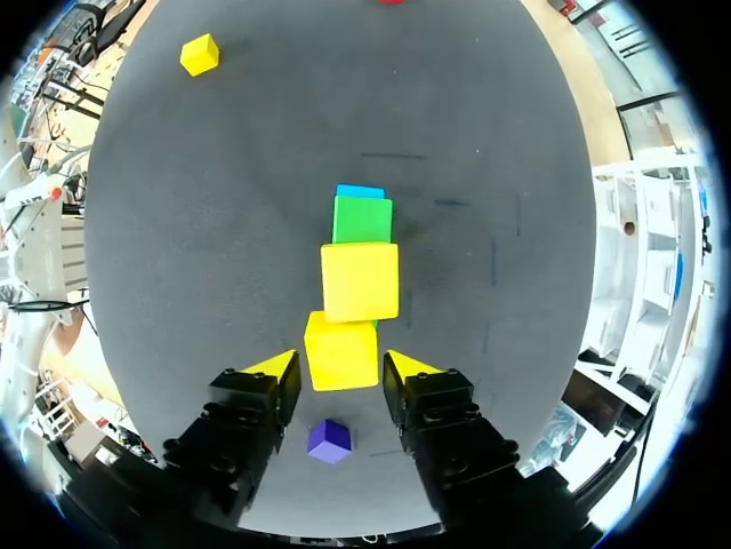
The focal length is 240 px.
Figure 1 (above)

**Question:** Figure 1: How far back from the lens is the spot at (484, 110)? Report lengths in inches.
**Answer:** 6.5

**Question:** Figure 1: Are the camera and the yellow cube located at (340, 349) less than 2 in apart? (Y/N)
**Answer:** N

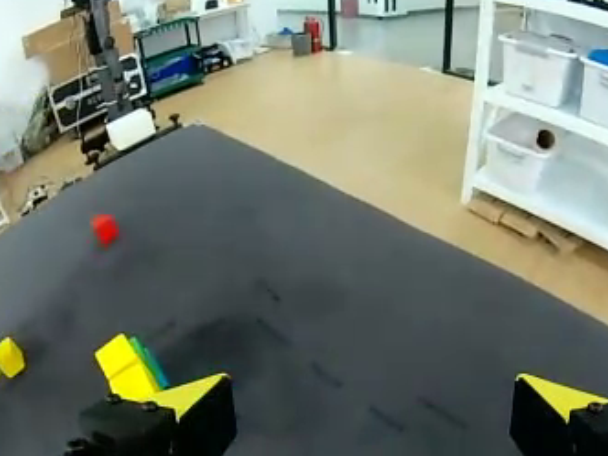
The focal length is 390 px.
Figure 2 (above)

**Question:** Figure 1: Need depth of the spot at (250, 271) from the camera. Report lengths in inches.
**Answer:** 7.0

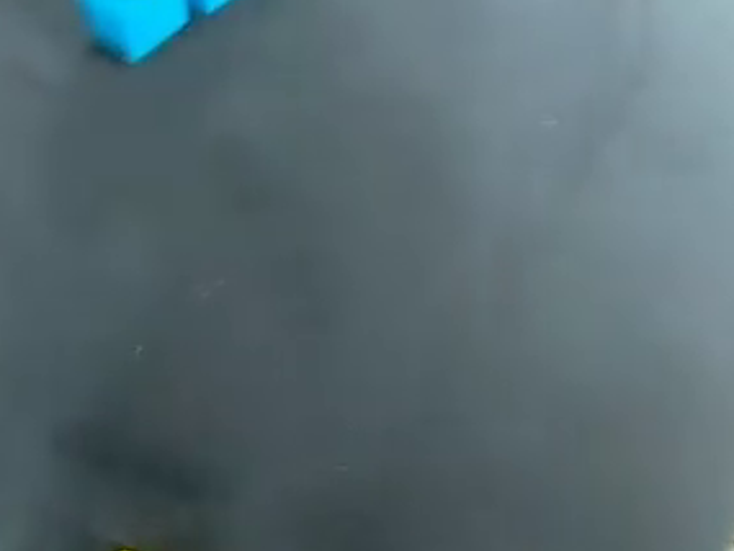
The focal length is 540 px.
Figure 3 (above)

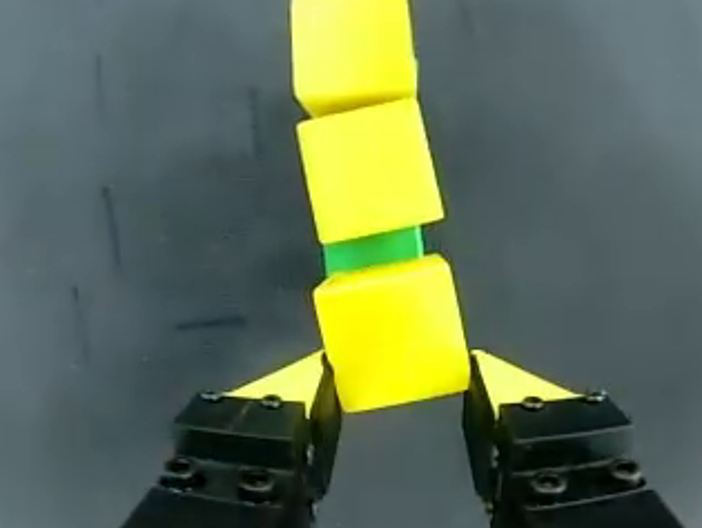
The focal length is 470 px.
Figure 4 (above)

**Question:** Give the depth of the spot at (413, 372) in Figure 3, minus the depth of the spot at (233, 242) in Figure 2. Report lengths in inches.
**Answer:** -12.3

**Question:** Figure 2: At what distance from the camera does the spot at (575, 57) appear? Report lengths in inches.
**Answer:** 38.2

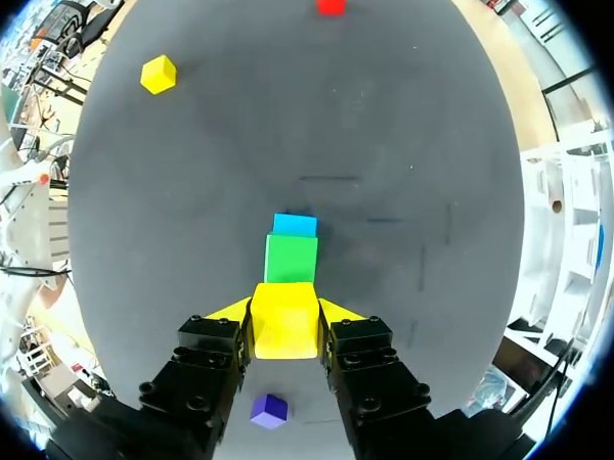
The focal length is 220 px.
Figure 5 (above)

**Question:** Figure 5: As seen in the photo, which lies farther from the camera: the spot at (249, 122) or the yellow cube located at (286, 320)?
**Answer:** spot at (249, 122)

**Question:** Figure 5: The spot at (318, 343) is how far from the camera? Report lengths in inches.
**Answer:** 3.6

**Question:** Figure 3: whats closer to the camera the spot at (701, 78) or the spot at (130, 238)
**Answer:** spot at (130, 238)

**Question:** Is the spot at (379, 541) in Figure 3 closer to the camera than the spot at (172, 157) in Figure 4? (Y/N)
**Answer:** Y

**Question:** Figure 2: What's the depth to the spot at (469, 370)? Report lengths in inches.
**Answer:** 11.7

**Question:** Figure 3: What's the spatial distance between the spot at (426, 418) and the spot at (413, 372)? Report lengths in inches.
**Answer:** 0.6

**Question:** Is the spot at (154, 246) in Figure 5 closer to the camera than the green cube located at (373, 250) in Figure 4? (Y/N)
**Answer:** N

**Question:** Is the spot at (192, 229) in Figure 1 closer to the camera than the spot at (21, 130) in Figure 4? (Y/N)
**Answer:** Y

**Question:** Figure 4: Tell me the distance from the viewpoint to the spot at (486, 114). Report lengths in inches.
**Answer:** 7.5

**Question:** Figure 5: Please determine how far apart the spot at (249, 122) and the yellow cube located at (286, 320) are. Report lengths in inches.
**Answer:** 6.5

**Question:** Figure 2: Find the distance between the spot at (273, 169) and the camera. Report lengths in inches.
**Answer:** 24.3

